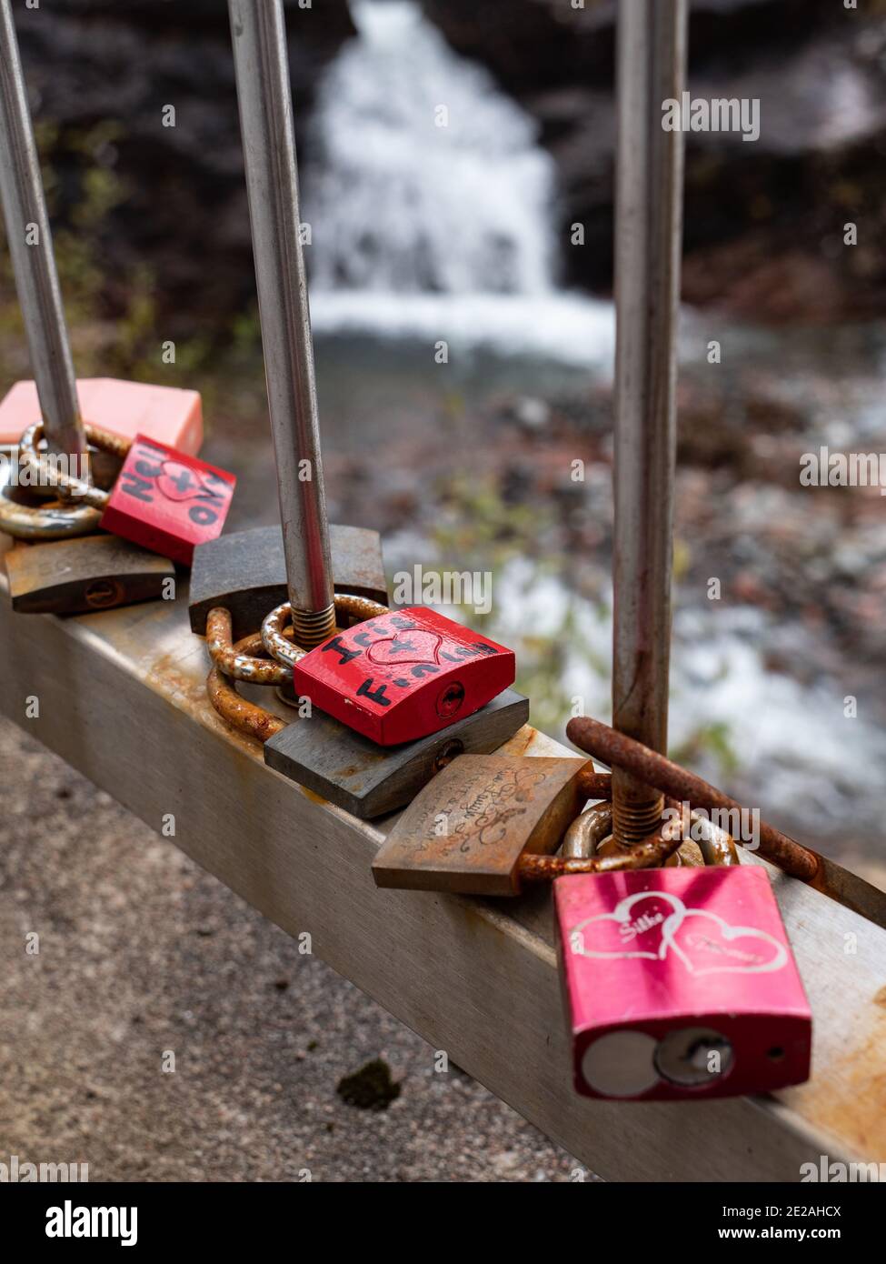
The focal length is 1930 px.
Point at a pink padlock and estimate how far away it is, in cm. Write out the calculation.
Position in the image: (680, 984)
Opposite edges: (553, 893), (807, 1069)
Apparent size = √((807 - 553)² + (1069 - 893)²) = 309 px
Actual size ≈ 5.1 cm
Depth = focal length · actual size / apparent size = 1930 · 5.1 / 309 = 31.9 cm
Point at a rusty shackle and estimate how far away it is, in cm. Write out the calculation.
Position in the image: (685, 789)
Opposite edges: (572, 720), (817, 870)
Apparent size = √((817 - 572)² + (870 - 720)²) = 287 px
Actual size ≈ 5.0 cm
Depth = focal length · actual size / apparent size = 1930 · 5.0 / 287 = 33.6 cm
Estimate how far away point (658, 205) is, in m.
0.296
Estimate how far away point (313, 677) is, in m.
0.393
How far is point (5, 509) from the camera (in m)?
0.482
